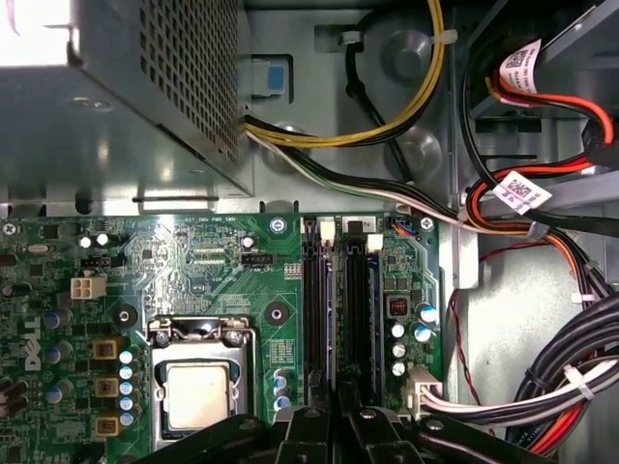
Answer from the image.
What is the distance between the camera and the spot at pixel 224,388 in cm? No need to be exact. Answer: It's about 18 cm away.
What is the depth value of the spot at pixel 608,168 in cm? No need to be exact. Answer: About 12 cm.
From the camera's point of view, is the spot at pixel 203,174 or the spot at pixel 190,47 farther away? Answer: That's the spot at pixel 203,174.
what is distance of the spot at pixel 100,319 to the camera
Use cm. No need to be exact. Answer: 19 cm, roughly.
